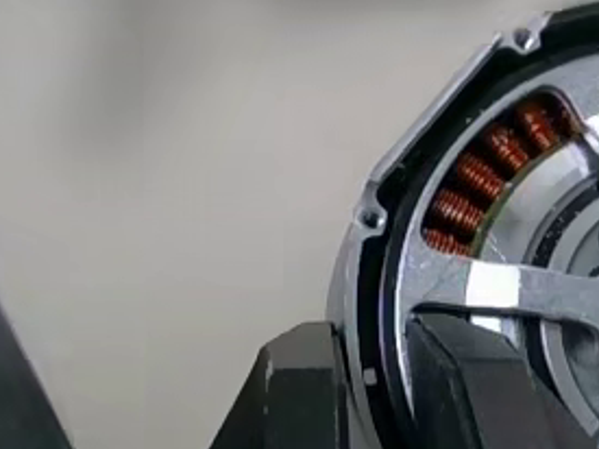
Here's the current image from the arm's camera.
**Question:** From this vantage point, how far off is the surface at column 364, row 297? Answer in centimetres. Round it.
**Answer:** 10 cm.

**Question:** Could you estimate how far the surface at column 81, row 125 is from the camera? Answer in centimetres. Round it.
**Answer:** 16 cm.

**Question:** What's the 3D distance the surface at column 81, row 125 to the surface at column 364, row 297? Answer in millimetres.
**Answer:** 78 mm.

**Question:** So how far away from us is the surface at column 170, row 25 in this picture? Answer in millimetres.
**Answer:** 163 mm.

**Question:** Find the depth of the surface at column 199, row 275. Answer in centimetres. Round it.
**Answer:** 15 cm.

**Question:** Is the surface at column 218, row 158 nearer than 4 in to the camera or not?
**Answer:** No.

